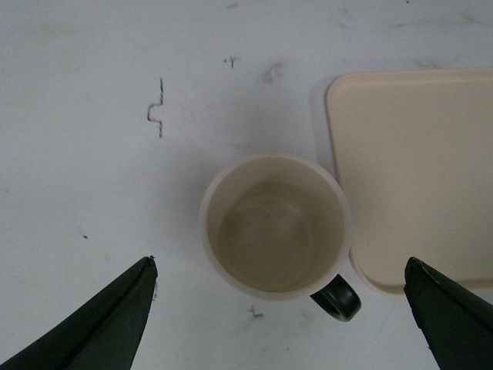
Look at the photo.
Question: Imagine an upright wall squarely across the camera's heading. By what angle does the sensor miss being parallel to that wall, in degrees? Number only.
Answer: 70

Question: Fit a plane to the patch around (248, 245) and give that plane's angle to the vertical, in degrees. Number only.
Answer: 89

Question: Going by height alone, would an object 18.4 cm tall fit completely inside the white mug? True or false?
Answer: false

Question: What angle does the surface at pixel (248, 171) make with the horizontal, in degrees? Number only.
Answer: 89

